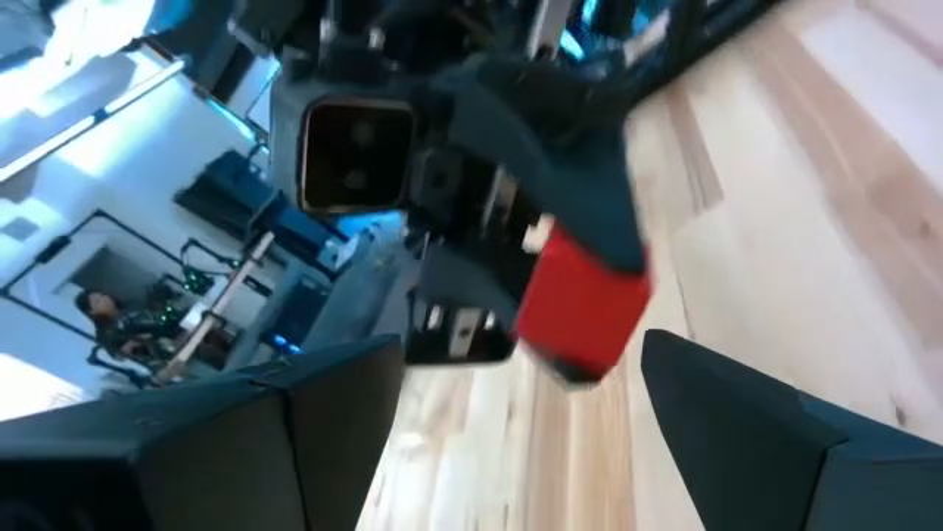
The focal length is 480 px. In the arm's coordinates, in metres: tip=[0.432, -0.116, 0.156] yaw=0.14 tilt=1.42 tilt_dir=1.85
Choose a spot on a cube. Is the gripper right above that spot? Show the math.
Cube: at (585, 307)
Going straight down, the gripper lands: below the picture
Offset right in the picture: about 0.012 m
Offset up in the picture: about 0.025 m
Picture right, in the arm's axes = (cos(yaw), sin(yaw)) = (cos(0.14), sin(0.14)) = (0.990, 0.140)
Picture up, in the arm's axes = (-sin(yaw), cos(yaw)) = (-0.140, 0.990)
Move = offset right * picture right + offset up * picture up = 0.012 * (0.990, 0.140) + 0.025 * (-0.140, 0.990) = (0.008, 0.026) m
Goal = tip + move = (0.432, -0.116) + (0.008, 0.026) = (0.440, -0.090) m
Length of the move = sqrt(0.008^2 + 0.026^2) = 0.027 m
Lined up (within 0.02 m)? 0.027 >= 0.02, so no
